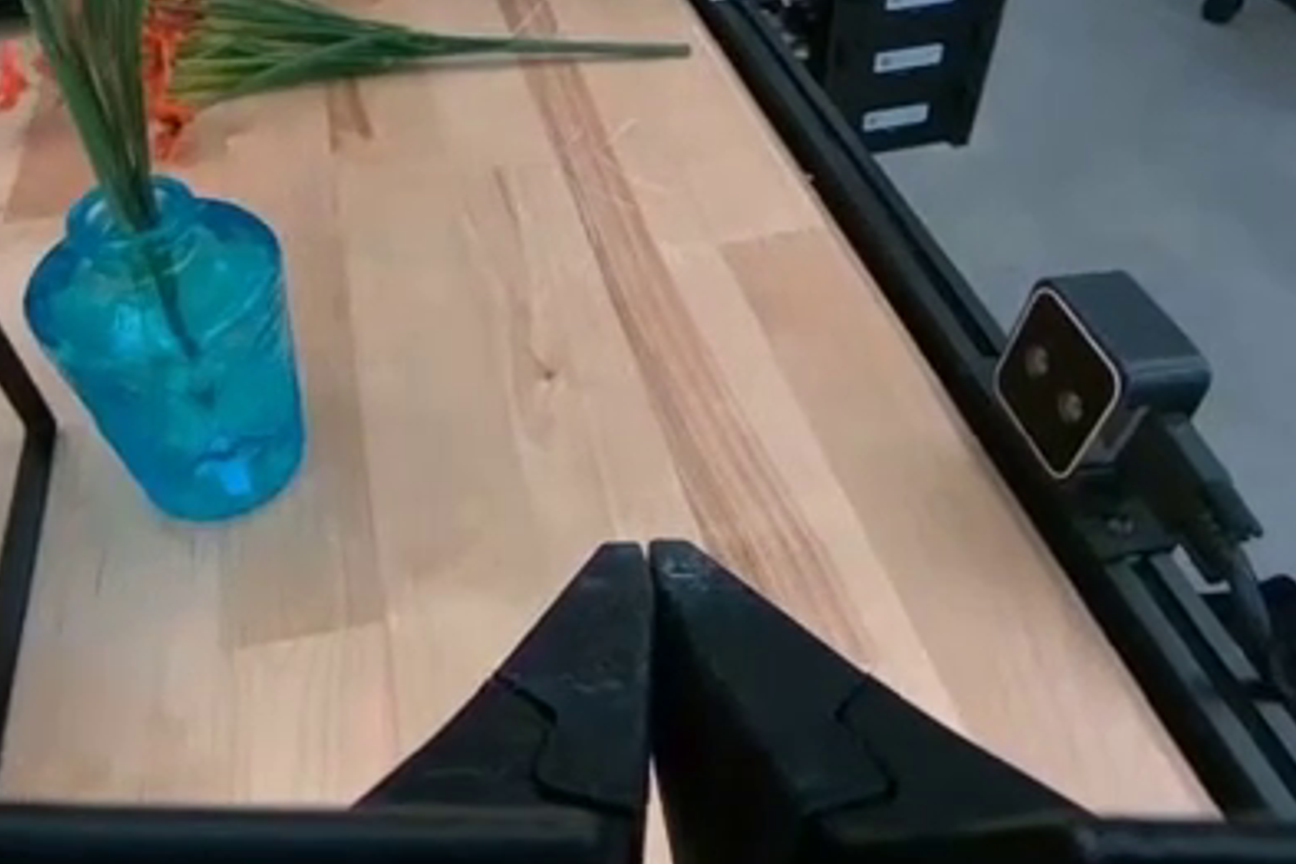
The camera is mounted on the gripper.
Compared to 3.8 cm, is the blue vase wider?
=> Yes.
What's the depth to the blue vase? Roughly is fine.
=> Roughly 28 cm.
